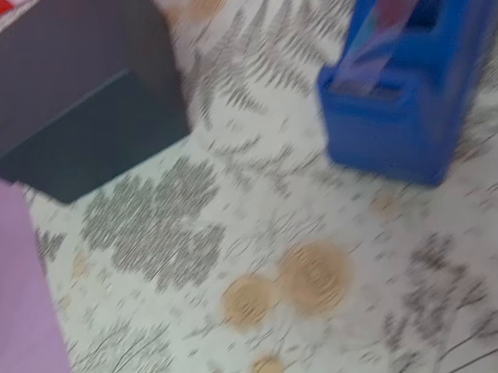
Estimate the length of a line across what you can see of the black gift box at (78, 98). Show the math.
Real size ~ 14.4 cm
Opposite edges: (20, 16), (128, 169)
Apparent size = sqrt((128 - 20)**2 + (169 - 16)**2) = 187 px
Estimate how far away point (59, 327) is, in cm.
30.8
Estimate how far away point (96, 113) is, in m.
0.270
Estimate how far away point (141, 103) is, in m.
0.273
